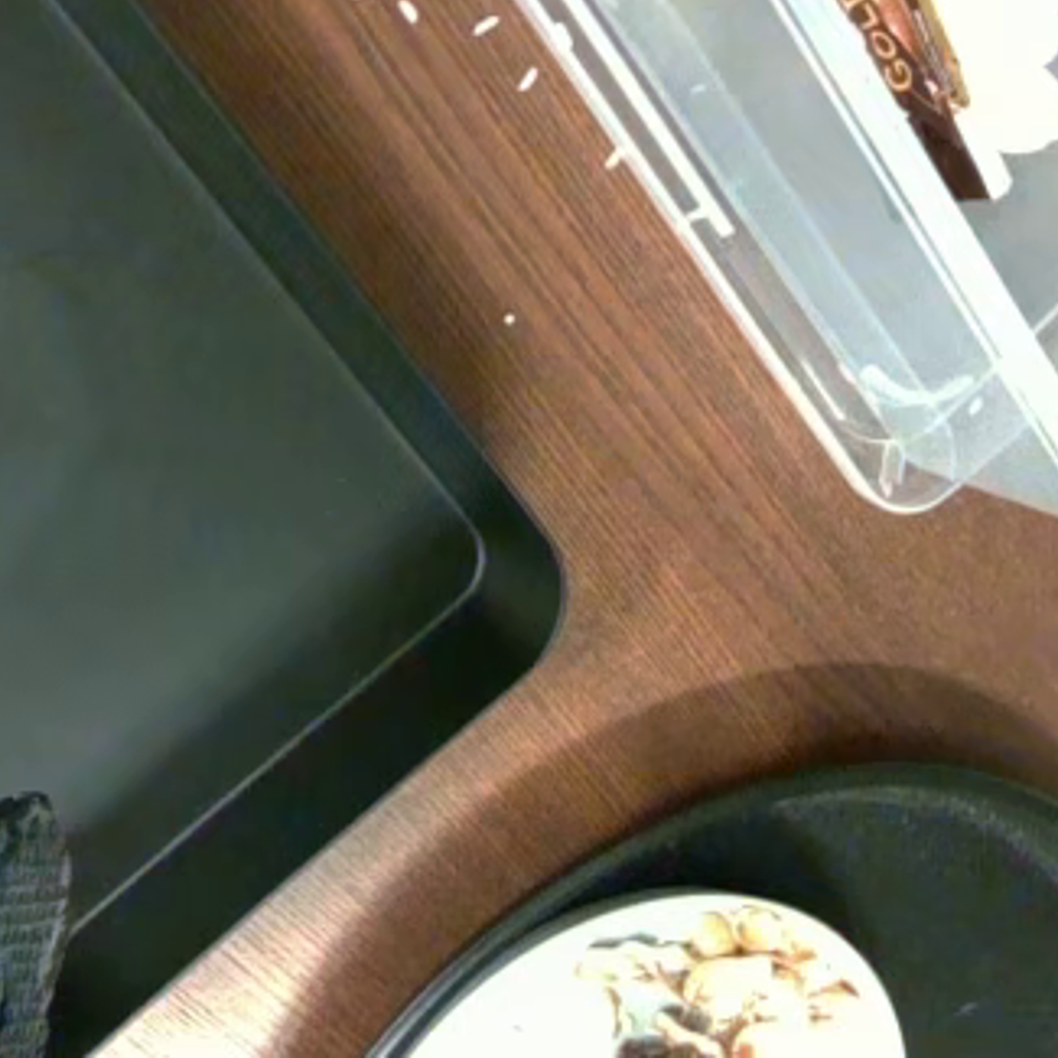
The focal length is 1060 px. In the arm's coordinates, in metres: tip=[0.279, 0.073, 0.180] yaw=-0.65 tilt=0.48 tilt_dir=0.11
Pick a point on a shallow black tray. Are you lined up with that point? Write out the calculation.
Shallow black tray: at (34, 515)
Where the gripper would land: (325, 511)
Offset right in the picture ≈ -0.068 m
Offset up in the picture ≈ 0.002 m
Picture right, in the arm's axes = (cos(yaw), sin(yaw)) = (cos(-0.65), sin(-0.65)) = (0.796, -0.605)
Picture up, in the arm's axes = (-sin(yaw), cos(yaw)) = (0.605, 0.796)
Move = offset right * picture right + offset up * picture up = -0.068 * (0.796, -0.605) + 0.002 * (0.605, 0.796) = (-0.053, 0.043) m
New position = tip + move = (0.279, 0.073) + (-0.053, 0.043) = (0.226, 0.116) m
Distance to move = sqrt((-0.053)^2 + 0.043^2) = 0.068 m
Lined up (within 0.02 m)? 0.068 >= 0.02, so no
